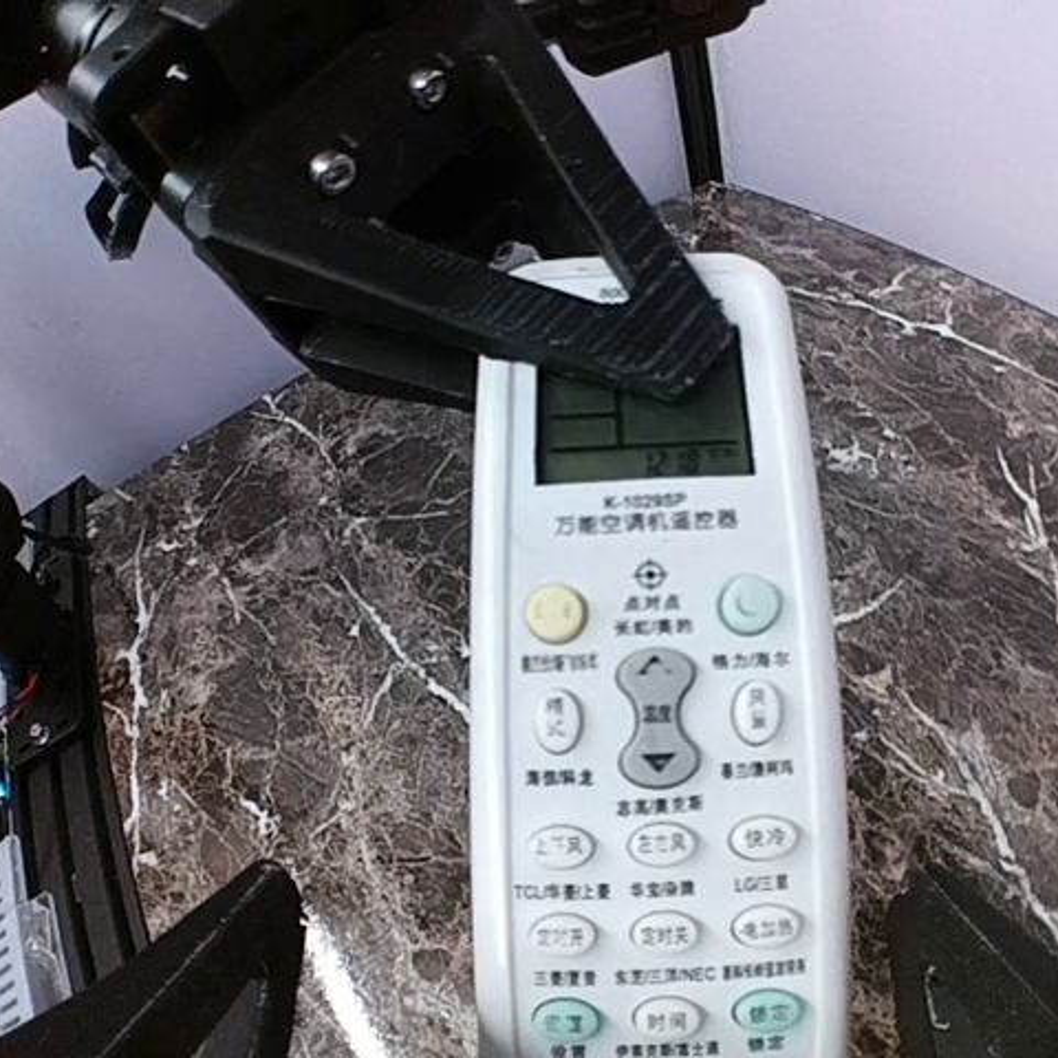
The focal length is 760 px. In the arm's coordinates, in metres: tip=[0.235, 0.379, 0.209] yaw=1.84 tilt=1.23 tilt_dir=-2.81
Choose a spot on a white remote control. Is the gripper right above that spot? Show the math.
White remote control: pixel (657, 776)
Going straight down, the gripper lands at: (598, 914)
Error right in the picture ≈ 0.011 m
Error up in the picture ≈ 0.013 m
Picture right, in the arm's axes = (cos(yaw), sin(yaw)) = (cos(1.84), sin(1.84)) = (-0.266, 0.964)
Picture up, in the arm's axes = (-sin(yaw), cos(yaw)) = (-0.964, -0.266)
Move = error right * picture right + error up * picture up = 0.011 * (-0.266, 0.964) + 0.013 * (-0.964, -0.266) = (-0.015, 0.007) m
Target = tip + move = (0.235, 0.379) + (-0.015, 0.007) = (0.220, 0.386) m
Length of the move = sqrt((-0.015)^2 + 0.007^2) = 0.017 m
Lined up (within 0.02 m)? 0.017 < 0.02, so yes
